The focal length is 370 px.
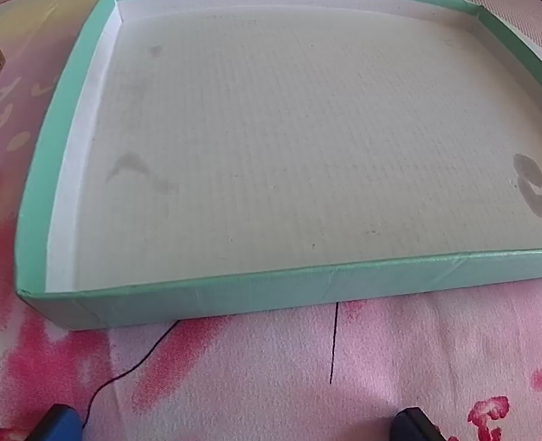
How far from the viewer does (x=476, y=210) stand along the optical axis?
0.14m

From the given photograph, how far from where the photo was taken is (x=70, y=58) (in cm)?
14.6

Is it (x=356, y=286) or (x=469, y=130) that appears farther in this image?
(x=469, y=130)

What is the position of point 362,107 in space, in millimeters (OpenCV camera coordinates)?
(45, -57, 174)

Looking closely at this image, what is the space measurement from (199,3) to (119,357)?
0.776 feet

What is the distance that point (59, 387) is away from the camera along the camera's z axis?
93mm

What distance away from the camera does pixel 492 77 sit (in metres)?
0.22

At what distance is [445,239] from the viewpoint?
13.5 cm

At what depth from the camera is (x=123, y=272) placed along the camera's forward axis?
0.388 feet

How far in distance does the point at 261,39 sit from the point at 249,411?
199 mm

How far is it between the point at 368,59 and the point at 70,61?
16.0 cm

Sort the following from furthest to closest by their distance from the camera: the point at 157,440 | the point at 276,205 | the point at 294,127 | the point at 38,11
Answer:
the point at 38,11, the point at 294,127, the point at 276,205, the point at 157,440

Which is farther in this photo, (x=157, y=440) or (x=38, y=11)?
(x=38, y=11)

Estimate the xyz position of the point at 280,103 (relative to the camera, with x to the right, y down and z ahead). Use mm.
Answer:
(5, -56, 171)

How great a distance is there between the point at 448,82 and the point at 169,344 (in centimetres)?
21.1

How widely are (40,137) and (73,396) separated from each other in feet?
0.30

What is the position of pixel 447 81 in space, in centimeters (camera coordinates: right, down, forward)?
(10.9, -9.1, 20.2)

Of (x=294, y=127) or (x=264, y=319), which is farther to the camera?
(x=294, y=127)

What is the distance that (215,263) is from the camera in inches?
4.81

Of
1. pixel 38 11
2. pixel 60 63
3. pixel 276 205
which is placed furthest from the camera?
pixel 38 11

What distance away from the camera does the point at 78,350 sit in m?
0.10

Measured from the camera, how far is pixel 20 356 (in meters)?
0.10

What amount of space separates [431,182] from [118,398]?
0.15 meters
